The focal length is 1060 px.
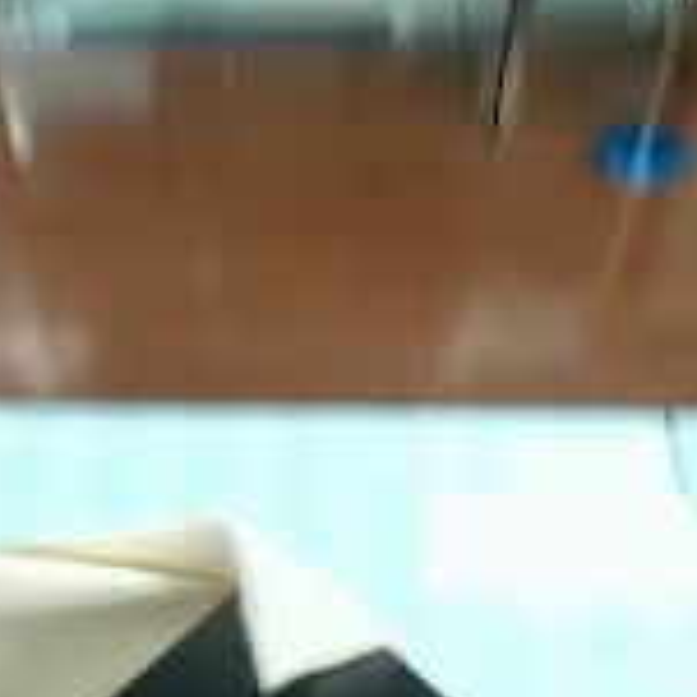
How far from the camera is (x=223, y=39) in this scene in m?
1.453

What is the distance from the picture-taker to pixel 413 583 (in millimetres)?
817

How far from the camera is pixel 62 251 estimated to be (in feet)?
3.644

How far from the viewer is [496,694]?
2.475ft

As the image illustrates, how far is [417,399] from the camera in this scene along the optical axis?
0.972 metres

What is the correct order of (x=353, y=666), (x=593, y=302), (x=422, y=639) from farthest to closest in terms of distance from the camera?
(x=593, y=302) > (x=422, y=639) > (x=353, y=666)

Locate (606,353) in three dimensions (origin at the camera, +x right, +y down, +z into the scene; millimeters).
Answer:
(244, 5, 1028)

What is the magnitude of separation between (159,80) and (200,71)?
0.058 meters

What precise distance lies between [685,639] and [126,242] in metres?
0.673

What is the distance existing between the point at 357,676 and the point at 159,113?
1.239 meters

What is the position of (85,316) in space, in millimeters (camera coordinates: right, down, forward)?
(-261, -33, 1038)

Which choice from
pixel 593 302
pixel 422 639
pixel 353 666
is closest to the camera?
pixel 353 666

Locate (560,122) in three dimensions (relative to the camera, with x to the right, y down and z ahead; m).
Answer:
(0.255, -0.273, 1.322)

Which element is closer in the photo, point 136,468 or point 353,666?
point 353,666

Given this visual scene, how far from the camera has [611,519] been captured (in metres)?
0.881

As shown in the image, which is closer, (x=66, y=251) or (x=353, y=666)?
(x=353, y=666)

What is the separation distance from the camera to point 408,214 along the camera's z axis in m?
1.178

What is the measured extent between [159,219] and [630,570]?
620mm

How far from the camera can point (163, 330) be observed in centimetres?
102.7

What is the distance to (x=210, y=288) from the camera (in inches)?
42.35

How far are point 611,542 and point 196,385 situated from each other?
388mm

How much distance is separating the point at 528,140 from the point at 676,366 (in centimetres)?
39.0

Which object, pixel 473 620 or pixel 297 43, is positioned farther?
pixel 297 43
